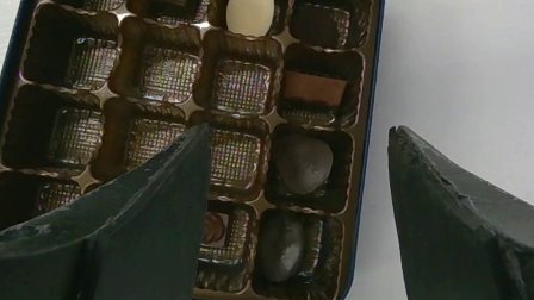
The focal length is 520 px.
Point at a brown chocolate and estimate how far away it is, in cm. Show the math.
Pixel: (308, 88)
Opposite edges: (282, 84), (342, 95)
Size in pixels = √((342 − 282)² + (95 − 84)²) = 61 px
Physical size ≈ 3.4 cm
Depth = focal length × physical size ÷ size in pixels = 520 × 3.4 ÷ 61 = 29.0 cm
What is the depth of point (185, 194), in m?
0.116
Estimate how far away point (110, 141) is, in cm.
26.7
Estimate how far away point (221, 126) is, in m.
0.289
